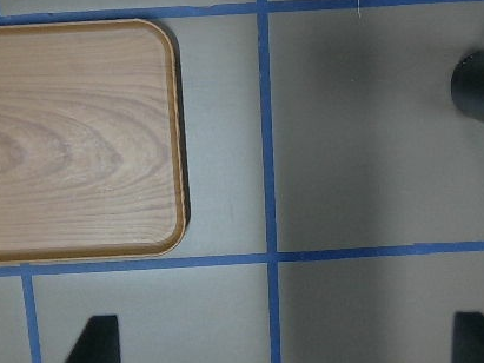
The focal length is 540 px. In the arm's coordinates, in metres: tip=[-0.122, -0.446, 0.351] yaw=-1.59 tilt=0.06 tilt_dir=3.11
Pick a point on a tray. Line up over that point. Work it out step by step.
Tray: pixel (18, 143)
Where the gripper would land: (253, 130)
Error right in the picture ≈ -0.222 m
Error up in the picture ≈ -0.011 m
Picture right, in the arm's axes = (cos(yaw), sin(yaw)) = (cos(-1.59), sin(-1.59)) = (-0.019, -1.000)
Picture up, in the arm's axes = (-sin(yaw), cos(yaw)) = (1.000, -0.019)
Move = error right · picture right + error up · picture up = -0.222 · (-0.019, -1.000) + (-0.011) · (1.000, -0.019) = (-0.007, 0.222) m
New position = tip + move = (-0.122, -0.446) + (-0.007, 0.222) = (-0.129, -0.224) m
Length of the move = √((-0.007)² + 0.222²) = 0.222 m
Lined up before moving (within 0.02 m)? 0.222 ≥ 0.02, so no
